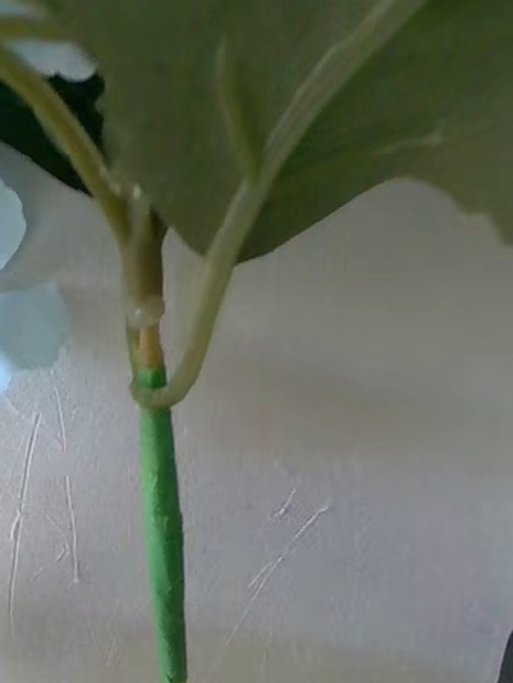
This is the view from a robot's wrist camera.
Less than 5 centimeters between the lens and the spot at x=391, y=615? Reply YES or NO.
NO.
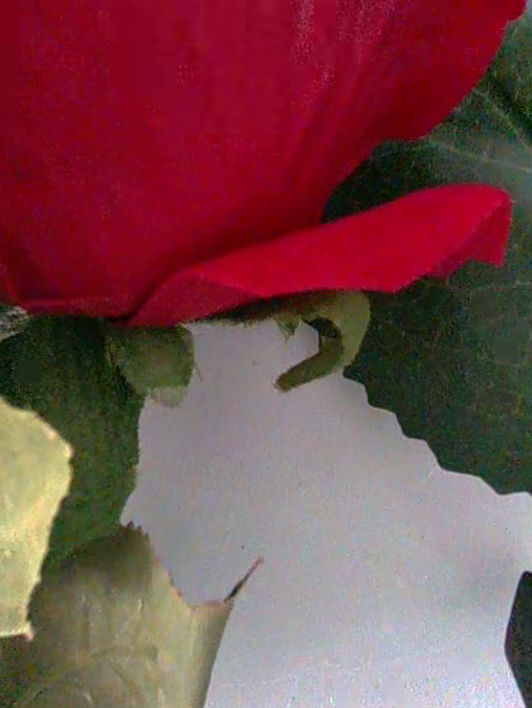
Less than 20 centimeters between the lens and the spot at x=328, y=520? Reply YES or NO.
YES.
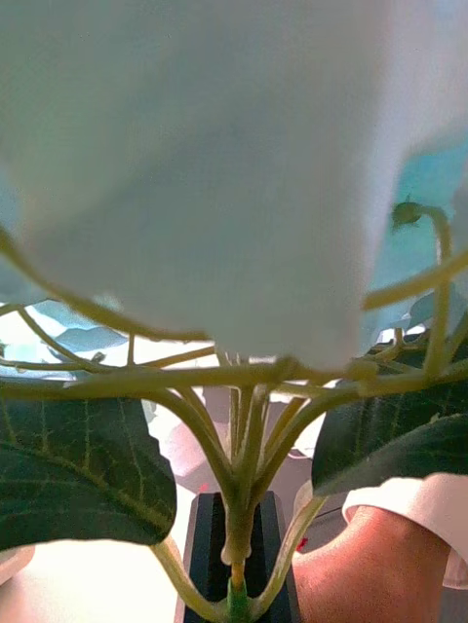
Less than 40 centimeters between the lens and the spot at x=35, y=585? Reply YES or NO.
NO.
